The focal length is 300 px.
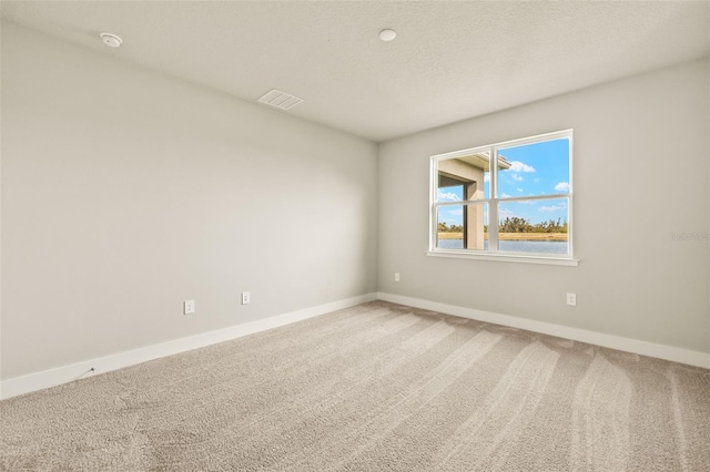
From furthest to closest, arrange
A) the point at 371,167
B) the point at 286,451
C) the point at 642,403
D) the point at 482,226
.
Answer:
the point at 371,167, the point at 482,226, the point at 642,403, the point at 286,451

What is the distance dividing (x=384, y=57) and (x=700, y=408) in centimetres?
320

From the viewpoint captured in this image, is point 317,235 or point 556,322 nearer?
point 556,322

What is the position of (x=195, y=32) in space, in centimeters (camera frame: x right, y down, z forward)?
(-113, -145, 214)

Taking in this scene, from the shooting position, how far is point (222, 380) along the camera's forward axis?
2227mm

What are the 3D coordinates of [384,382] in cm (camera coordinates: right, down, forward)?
(21, 107, 220)

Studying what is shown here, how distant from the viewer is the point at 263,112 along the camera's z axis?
336cm

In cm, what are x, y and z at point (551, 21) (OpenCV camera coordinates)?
(131, -143, 201)

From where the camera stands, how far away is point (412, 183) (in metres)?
4.41

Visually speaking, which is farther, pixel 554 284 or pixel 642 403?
pixel 554 284

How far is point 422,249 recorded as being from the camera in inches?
168

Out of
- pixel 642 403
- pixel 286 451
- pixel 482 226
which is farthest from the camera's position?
pixel 482 226

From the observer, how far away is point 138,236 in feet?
8.24

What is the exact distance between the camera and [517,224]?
352cm

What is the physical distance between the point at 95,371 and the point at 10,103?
1.96m

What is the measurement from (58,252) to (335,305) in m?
2.85

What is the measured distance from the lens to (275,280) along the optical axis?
3.48 metres

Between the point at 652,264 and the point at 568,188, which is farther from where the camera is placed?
the point at 568,188

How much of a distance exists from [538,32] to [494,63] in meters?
0.41

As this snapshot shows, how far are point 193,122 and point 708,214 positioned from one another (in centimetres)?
447

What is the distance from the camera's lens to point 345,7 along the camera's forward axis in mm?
1898

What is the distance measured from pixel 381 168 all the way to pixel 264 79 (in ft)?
7.89

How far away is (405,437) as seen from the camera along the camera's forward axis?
161 cm
